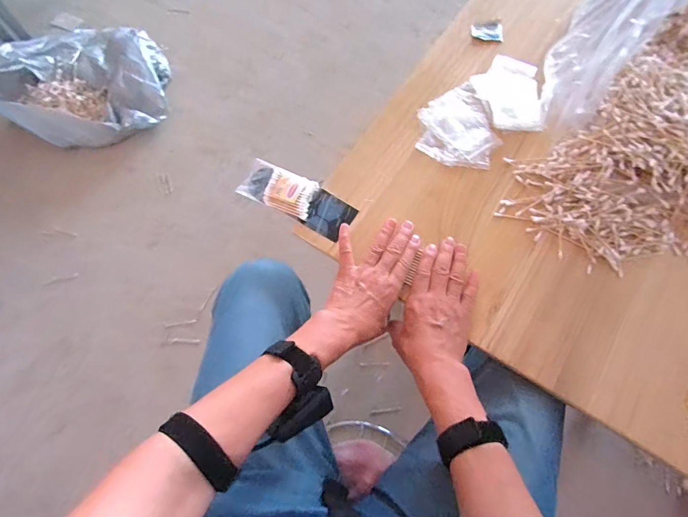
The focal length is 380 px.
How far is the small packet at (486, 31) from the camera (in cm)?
66.2
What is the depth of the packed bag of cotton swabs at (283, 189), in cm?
56.7
